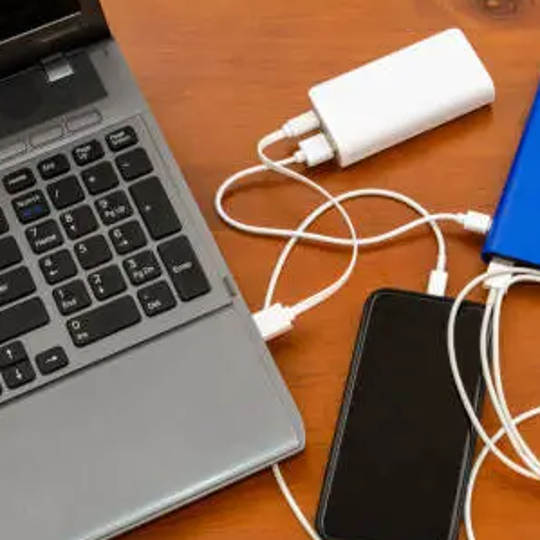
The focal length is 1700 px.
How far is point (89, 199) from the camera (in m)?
0.940
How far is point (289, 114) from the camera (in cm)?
101.3
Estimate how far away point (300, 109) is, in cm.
101.4
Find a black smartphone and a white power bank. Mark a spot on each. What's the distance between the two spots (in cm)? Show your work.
Black smartphone: at (403, 430), depth ≈ 93.2 cm
White power bank: at (401, 96), depth ≈ 99.4 cm
Difference across the image ≈ 19.0 cm
Depth difference = 99.4 - 93.2 = 6.2 cm
Distance = sqrt(difference across the image^2 + depth difference^2) = sqrt(19.0^2 + 6.2^2) = 20.0 cm
